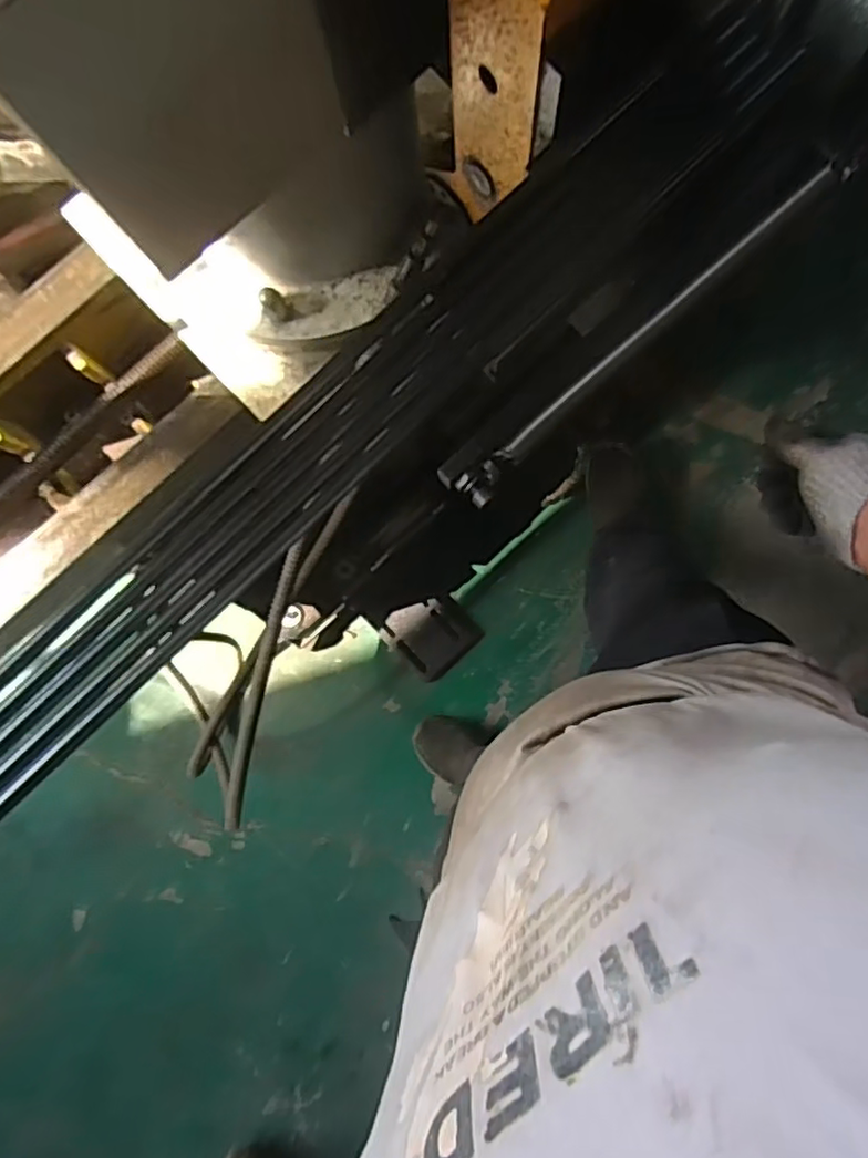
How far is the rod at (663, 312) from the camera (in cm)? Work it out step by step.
Endpoints: (457, 492), (827, 162)
True span ≈ 29.3 cm
Apparent span = sqrt((827 - 457)^2 + (492 - 162)^2) = 496 px
Focal length ≈ 710 px
Distance from the camera = focal length * true span / apparent span = 710 * 29.3 / 496 = 41.9 cm
